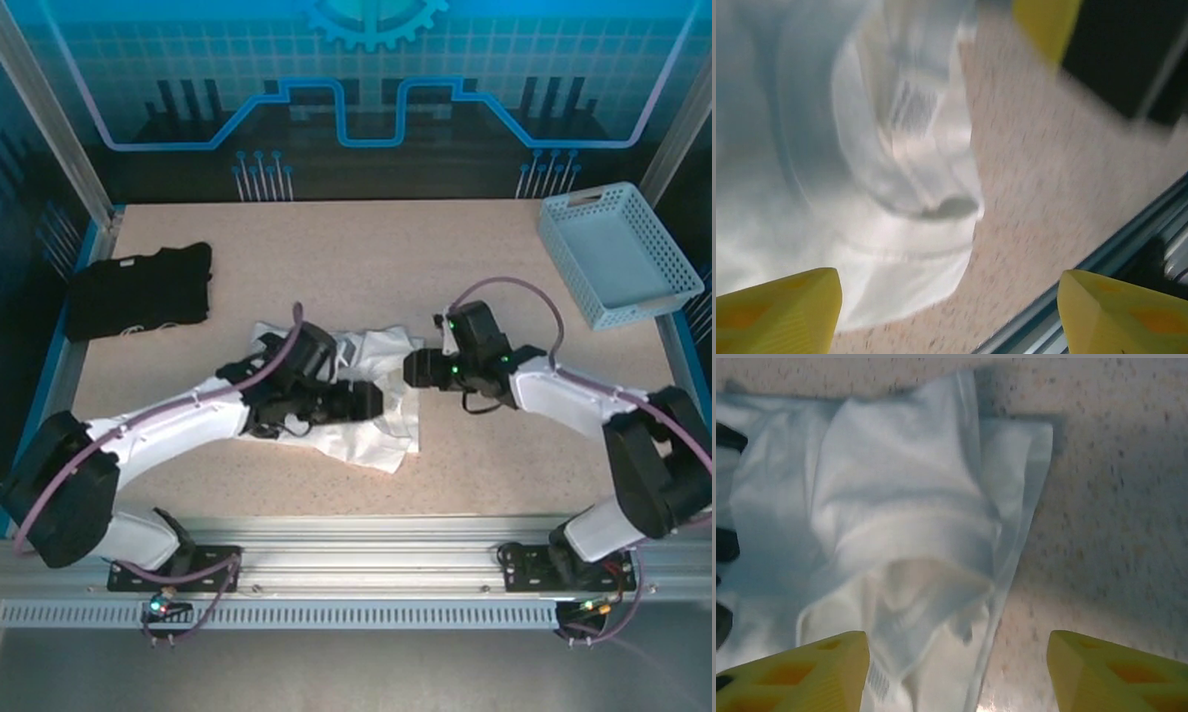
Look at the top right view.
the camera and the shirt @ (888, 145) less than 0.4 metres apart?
Yes.
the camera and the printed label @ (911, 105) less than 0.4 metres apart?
Yes.
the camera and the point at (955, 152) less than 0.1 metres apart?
No.
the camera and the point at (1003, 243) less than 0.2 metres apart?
No.
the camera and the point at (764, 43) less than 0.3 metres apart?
Yes.
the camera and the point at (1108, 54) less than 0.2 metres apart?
Yes.
